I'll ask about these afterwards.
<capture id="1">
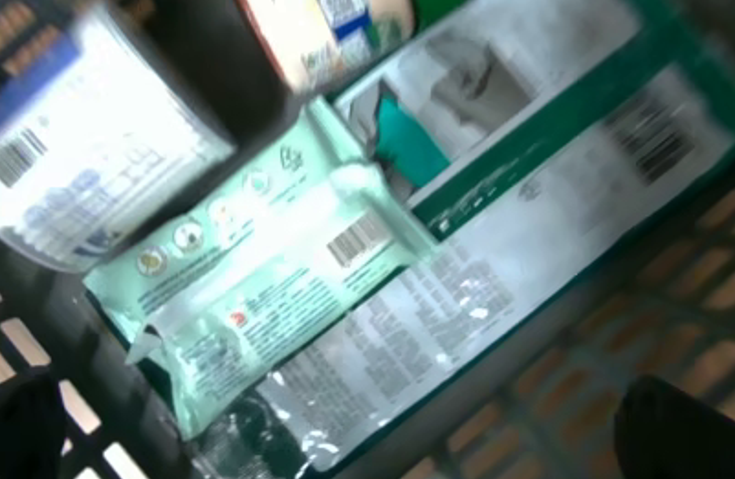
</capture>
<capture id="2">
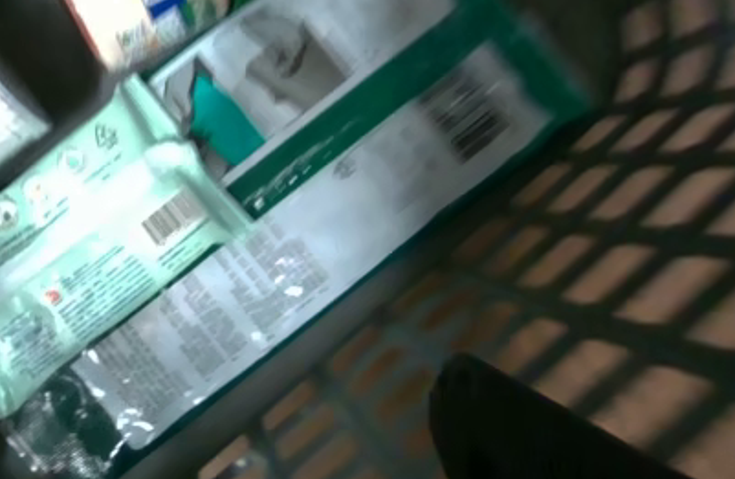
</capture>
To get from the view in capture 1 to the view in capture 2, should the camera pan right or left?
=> right
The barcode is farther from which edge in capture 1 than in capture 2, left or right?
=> left
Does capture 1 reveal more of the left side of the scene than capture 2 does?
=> yes
